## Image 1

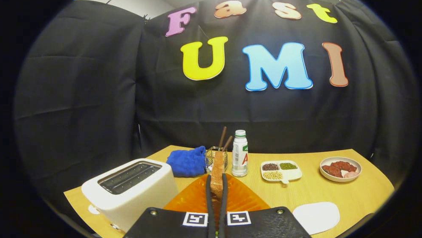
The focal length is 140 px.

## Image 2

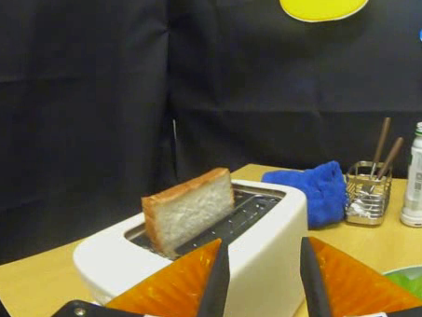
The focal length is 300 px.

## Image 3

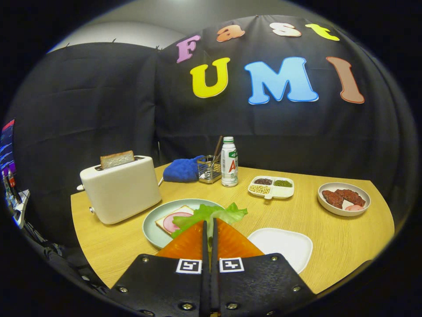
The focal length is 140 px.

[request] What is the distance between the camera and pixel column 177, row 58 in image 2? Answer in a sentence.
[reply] In camera coordinates, pixel column 177, row 58 in image 2 has a depth of 103.1cm.
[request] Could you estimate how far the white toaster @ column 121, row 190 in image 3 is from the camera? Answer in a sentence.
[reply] The camera sees the white toaster @ column 121, row 190 in image 3 at a depth of 31.2cm.
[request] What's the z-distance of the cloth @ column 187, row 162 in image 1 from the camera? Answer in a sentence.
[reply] From the look of it, the cloth @ column 187, row 162 in image 1 is 52.2cm from the camera.
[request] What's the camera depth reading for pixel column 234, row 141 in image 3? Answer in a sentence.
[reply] The camera sees pixel column 234, row 141 in image 3 at a depth of 77.3cm.
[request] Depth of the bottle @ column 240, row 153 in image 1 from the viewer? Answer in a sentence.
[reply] Looking through the camera, the bottle @ column 240, row 153 in image 1 is about 46.5cm away.
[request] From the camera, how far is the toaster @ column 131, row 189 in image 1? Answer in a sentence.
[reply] From the lens, the toaster @ column 131, row 189 in image 1 is about 18.8cm away.
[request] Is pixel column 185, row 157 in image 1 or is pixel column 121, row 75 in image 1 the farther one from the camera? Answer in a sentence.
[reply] Between pixel column 185, row 157 in image 1 and pixel column 121, row 75 in image 1, the more distant from the lens is pixel column 121, row 75 in image 1.
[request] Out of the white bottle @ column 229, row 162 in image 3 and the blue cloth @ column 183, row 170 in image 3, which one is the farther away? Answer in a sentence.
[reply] Given the white bottle @ column 229, row 162 in image 3 and the blue cloth @ column 183, row 170 in image 3, the farther one from the lens is the blue cloth.
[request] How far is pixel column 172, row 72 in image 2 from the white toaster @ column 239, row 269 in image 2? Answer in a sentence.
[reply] A straight line from pixel column 172, row 72 in image 2 to the white toaster @ column 239, row 269 in image 2 would be 99.5cm long.
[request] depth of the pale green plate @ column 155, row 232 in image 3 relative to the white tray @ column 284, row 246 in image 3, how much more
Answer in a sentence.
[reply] Relative to the camera, the pale green plate @ column 155, row 232 in image 3 is deeper than the white tray @ column 284, row 246 in image 3 by 7.2cm.
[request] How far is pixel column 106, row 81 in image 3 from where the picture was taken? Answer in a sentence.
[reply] Pixel column 106, row 81 in image 3 has a depth from the camera of 75.6cm.
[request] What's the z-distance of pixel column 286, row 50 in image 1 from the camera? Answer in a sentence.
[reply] Measured from the camera, pixel column 286, row 50 in image 1 is 56.6cm away.
